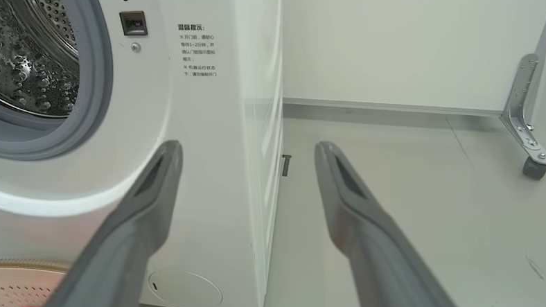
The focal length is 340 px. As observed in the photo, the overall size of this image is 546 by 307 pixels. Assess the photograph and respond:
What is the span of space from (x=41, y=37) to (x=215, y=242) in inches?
24.40

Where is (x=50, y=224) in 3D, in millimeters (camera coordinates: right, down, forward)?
(-295, 94, 420)

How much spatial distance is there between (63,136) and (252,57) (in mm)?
228

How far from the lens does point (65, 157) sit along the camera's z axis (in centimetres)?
37.6

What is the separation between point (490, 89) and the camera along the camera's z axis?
89.0 cm

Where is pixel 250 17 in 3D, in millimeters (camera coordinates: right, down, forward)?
(-21, -118, 291)

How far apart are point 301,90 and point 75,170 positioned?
0.674 metres

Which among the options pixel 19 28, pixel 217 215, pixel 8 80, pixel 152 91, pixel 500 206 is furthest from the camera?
pixel 500 206

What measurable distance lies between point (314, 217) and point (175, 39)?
54.2 cm

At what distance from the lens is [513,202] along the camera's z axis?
776mm

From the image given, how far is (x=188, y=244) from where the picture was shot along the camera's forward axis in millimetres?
422

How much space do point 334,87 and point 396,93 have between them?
0.159 m

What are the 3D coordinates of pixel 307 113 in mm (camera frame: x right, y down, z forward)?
(101, -126, 1081)

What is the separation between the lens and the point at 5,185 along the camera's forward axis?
0.412m

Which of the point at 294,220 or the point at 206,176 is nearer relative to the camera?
the point at 206,176

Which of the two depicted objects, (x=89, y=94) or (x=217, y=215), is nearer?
(x=89, y=94)

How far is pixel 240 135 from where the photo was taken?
0.317m

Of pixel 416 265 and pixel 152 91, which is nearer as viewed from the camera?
pixel 416 265

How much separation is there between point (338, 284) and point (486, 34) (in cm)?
64.7

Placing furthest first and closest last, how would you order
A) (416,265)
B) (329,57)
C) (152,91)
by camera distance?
(329,57)
(152,91)
(416,265)

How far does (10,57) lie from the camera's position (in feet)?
1.945

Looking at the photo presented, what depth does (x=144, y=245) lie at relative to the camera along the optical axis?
0.078 m

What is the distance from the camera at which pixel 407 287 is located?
0.226 ft
